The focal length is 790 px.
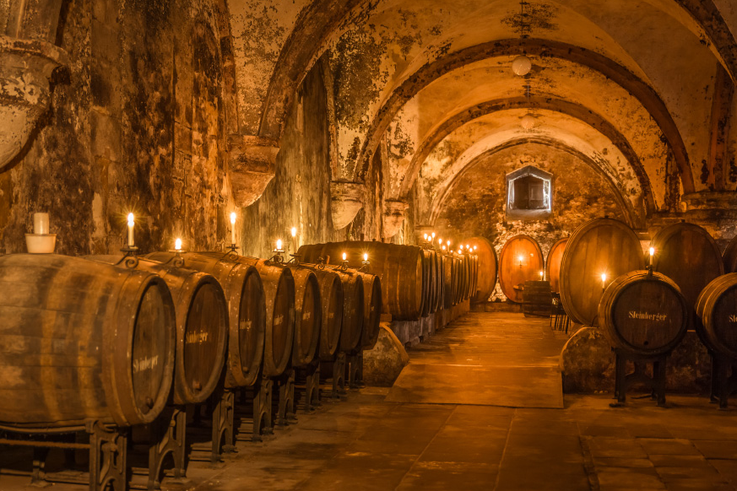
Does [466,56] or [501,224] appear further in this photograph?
[501,224]

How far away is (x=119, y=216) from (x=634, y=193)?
58.4ft

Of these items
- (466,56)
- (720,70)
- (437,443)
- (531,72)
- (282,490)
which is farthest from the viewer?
(531,72)

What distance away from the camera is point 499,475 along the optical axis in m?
4.39

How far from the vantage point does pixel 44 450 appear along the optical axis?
162 inches

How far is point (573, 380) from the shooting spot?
744cm

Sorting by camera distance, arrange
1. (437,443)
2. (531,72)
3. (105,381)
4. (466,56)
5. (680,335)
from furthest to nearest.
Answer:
(531,72), (466,56), (680,335), (437,443), (105,381)

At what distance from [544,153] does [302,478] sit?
1984 cm

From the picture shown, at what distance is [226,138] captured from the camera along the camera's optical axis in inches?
320

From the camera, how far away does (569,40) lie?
13.3 meters

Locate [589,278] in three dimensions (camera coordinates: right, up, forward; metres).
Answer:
(2.43, -0.37, 8.67)

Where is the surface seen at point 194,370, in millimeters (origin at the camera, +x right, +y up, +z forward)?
(-892, -643, 4028)

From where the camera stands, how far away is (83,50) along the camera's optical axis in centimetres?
529

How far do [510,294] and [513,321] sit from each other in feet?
17.7

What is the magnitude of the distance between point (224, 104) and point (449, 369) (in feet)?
11.7

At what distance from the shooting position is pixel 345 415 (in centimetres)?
611

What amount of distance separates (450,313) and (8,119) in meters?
11.4

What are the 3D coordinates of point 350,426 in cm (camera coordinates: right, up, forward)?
(-13, -131, 568)

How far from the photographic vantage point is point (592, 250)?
343 inches

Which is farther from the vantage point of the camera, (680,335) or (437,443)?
(680,335)

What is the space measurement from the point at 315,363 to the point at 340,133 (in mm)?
6830

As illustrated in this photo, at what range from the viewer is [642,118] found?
16.5 m
